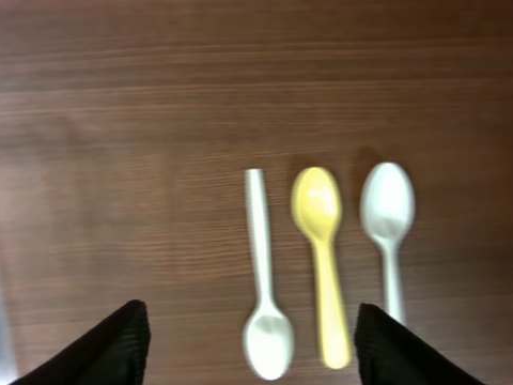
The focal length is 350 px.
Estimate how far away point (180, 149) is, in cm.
25.4
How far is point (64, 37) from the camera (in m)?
0.24
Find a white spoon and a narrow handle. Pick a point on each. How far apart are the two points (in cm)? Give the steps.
White spoon: pixel (388, 204), depth ≈ 25.6 cm
Narrow handle: pixel (333, 335), depth ≈ 26.8 cm
Difference in the image plane ≈ 10.8 cm
Depth difference = 26.8 - 25.6 = 1.2 cm
Distance = sqrt(difference in the image plane^2 + depth difference^2) = sqrt(10.8^2 + 1.2^2) = 10.9 cm
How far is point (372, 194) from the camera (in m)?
0.25
